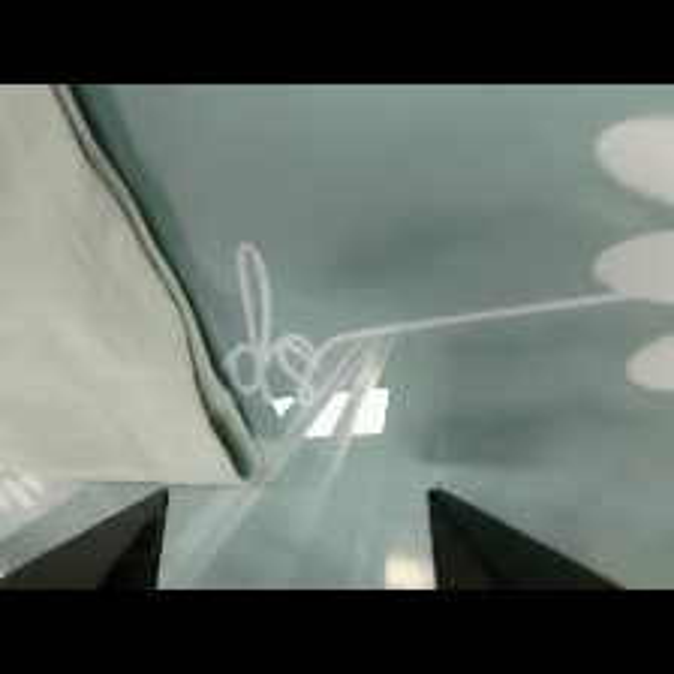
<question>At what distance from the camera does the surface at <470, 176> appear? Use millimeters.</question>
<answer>The distance from the camera to the surface at <470, 176> is 138mm.</answer>
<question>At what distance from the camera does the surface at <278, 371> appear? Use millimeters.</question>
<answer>The distance from the camera to the surface at <278, 371> is 197mm.</answer>
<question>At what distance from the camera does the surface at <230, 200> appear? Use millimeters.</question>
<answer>The distance from the camera to the surface at <230, 200> is 169mm.</answer>
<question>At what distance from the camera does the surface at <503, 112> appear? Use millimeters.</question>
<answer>The distance from the camera to the surface at <503, 112> is 128mm.</answer>
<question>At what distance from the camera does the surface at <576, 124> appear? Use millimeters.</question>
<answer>The distance from the camera to the surface at <576, 124> is 124mm.</answer>
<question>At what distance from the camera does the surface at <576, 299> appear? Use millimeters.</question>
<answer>The distance from the camera to the surface at <576, 299> is 143mm.</answer>
